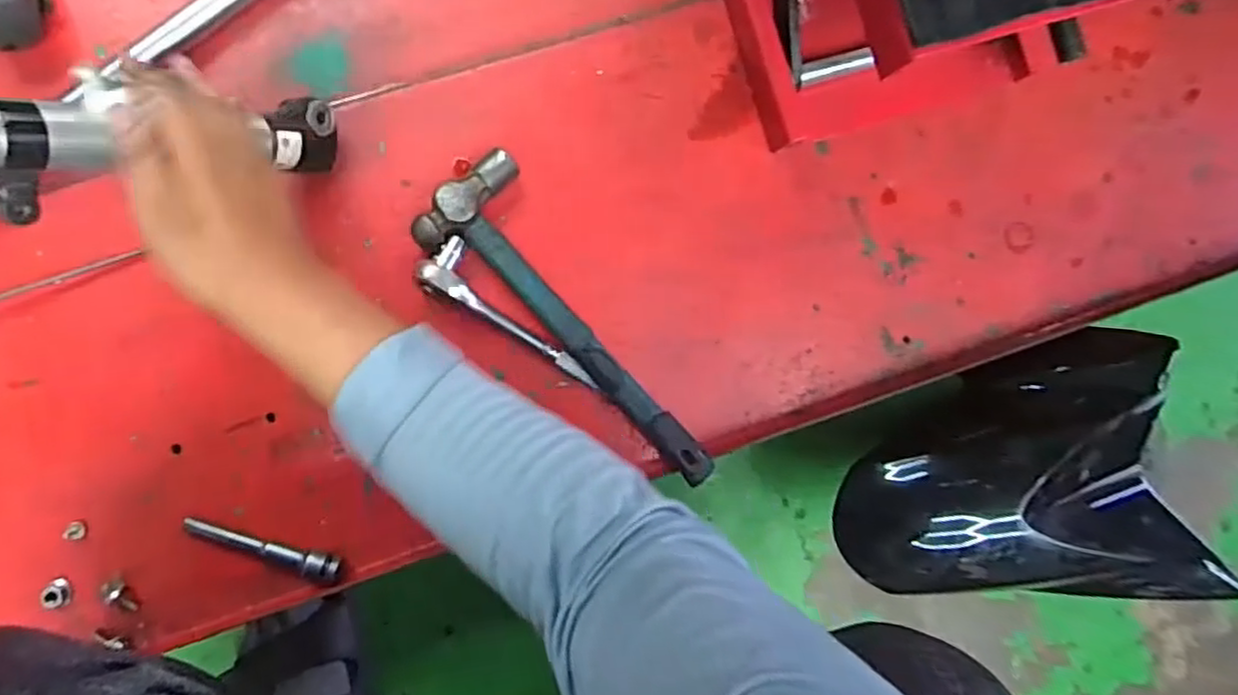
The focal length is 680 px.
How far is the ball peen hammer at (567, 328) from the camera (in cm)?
54.0
